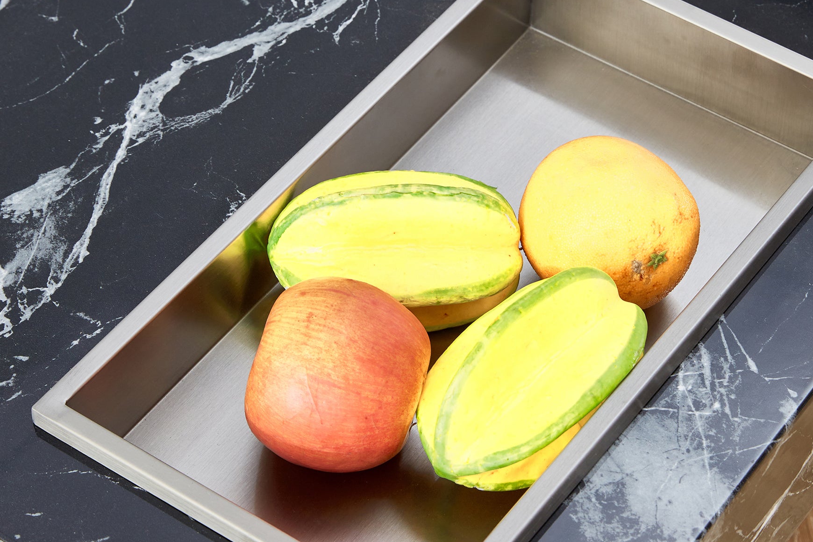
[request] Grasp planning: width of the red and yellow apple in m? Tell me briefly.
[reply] Around 0.078 metres, I'd say.
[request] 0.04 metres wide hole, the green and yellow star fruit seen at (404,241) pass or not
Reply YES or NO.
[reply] NO
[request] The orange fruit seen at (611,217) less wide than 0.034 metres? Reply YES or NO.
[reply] NO
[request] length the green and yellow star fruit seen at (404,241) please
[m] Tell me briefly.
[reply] 0.107 metres, roughly.
